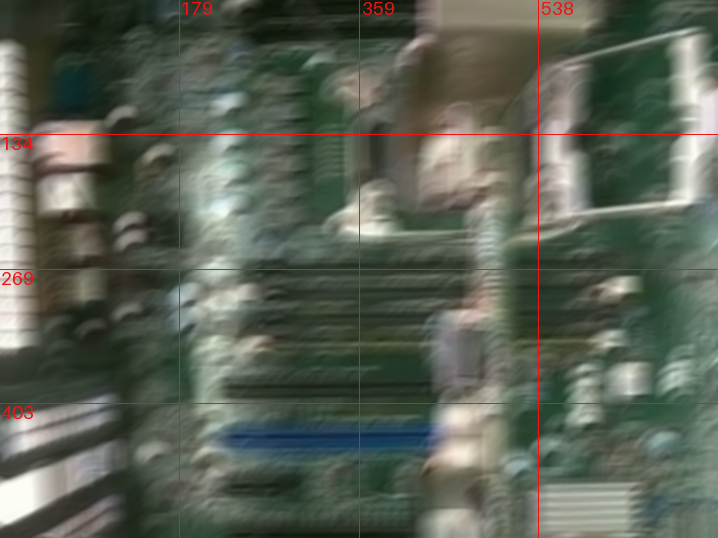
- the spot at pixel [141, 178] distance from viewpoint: 36.7 centimeters
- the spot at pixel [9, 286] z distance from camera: 31.8 centimeters
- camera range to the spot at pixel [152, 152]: 36.2 centimeters
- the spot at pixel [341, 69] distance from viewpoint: 36.2 centimeters
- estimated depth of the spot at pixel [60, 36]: 36.5 centimeters
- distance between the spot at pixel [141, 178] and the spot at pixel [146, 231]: 2.2 centimeters
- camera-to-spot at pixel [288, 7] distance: 36.2 centimeters
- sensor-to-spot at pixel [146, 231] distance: 36.4 centimeters
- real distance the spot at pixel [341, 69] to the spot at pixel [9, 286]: 15.3 centimeters
